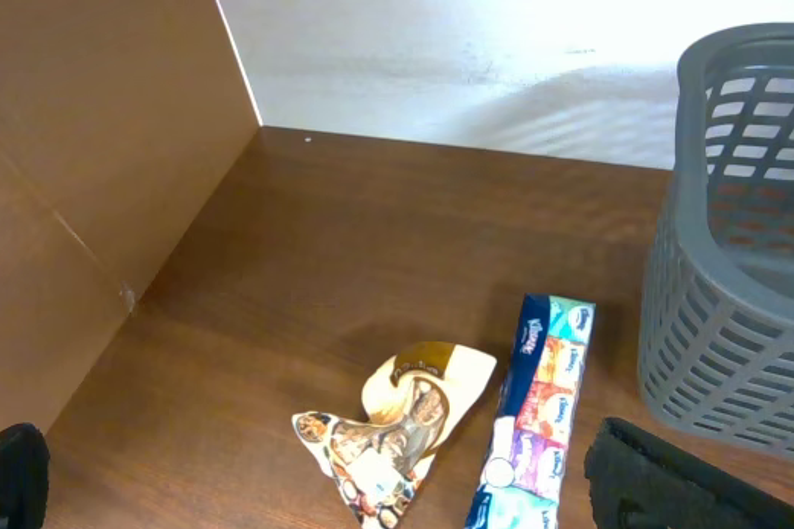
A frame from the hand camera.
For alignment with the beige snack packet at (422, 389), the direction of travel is right.
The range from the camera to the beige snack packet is 52.1cm.
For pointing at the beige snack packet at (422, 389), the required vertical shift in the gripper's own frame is down.
